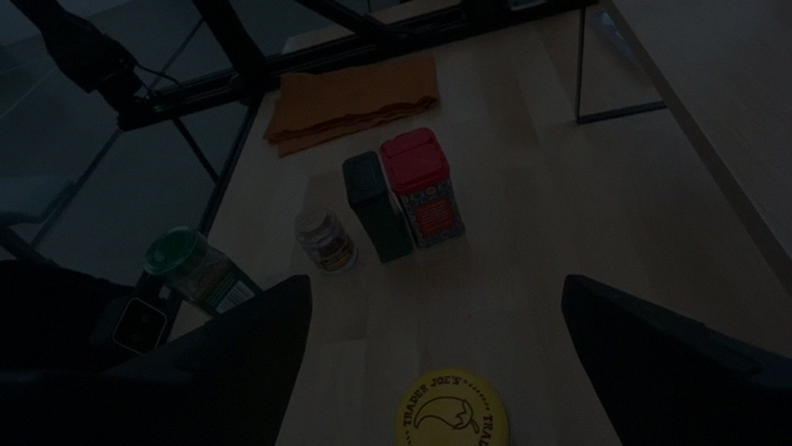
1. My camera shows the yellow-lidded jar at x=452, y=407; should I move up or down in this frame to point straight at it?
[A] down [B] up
A
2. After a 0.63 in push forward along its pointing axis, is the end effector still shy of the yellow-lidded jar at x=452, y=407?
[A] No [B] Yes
B
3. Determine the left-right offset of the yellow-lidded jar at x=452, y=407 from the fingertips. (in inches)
Right: 0.5 in.
